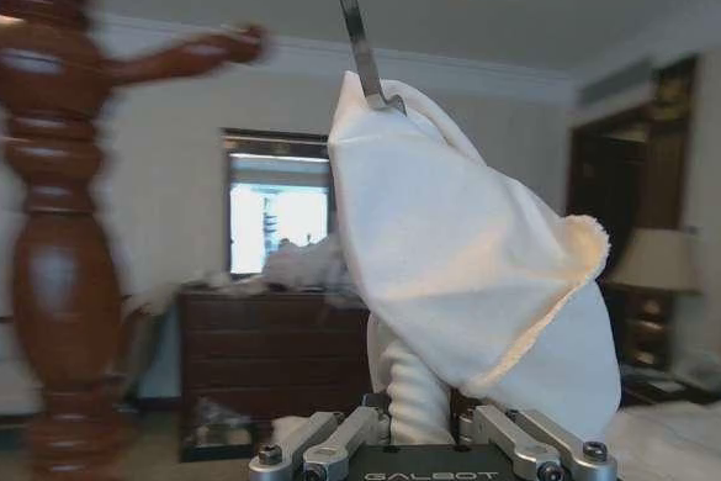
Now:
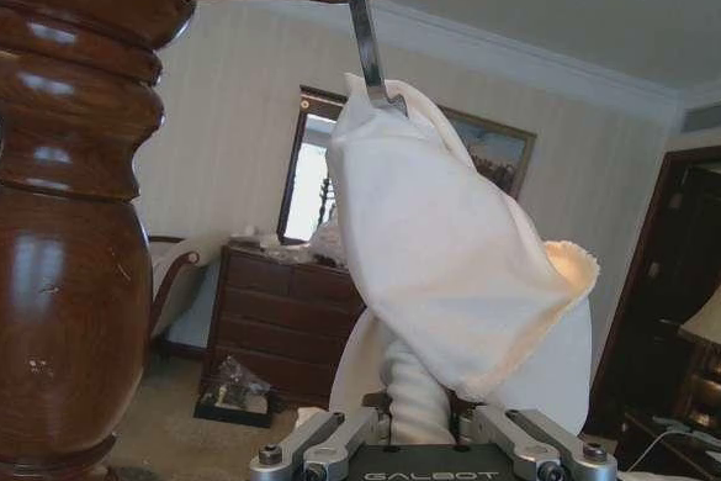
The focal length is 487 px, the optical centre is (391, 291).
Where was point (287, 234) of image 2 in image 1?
[234, 271]
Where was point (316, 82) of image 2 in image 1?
[235, 123]
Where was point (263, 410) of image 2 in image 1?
[246, 441]
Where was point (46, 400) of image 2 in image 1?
[67, 341]
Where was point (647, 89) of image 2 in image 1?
[541, 75]
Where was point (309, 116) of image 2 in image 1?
[236, 155]
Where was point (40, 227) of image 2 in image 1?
[46, 235]
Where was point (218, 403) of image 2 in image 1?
[201, 444]
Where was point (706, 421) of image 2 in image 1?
[646, 357]
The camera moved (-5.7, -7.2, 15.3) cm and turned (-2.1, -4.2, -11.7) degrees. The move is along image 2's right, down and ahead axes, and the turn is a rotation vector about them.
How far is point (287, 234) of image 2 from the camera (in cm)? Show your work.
Match in image 1: (234, 271)
Lens distortion: small
Without the rotation = (234, 271) rotated by (2.1, 4.2, 11.7) degrees = (281, 226)
Shift in y = 226 - 234 = -8 px, too small to triangulate
Depth by eye: about 315.1 cm
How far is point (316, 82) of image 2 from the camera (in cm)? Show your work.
Match in image 1: (235, 123)
Lens distortion: small
Without the rotation = (235, 123) rotated by (2.1, 4.2, 11.7) degrees = (310, 81)
Shift in x = 310 - 316 = -6 px, too small to triangulate
Depth by eye: about 304.8 cm
